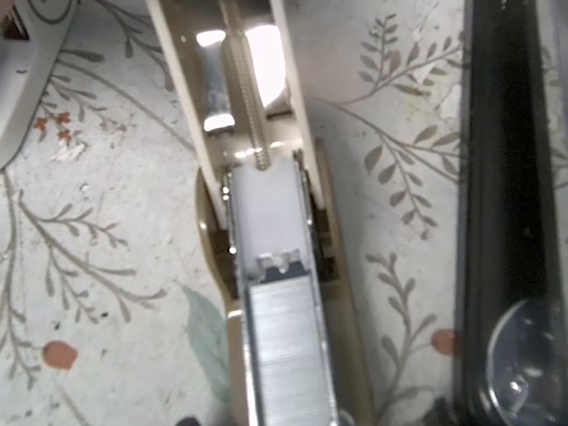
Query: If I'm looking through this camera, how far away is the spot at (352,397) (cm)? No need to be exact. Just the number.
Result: 10
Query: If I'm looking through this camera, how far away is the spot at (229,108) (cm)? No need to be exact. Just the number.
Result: 9
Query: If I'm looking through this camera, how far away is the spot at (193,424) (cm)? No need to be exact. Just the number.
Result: 10
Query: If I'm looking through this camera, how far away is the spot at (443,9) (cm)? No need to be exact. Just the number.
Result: 13
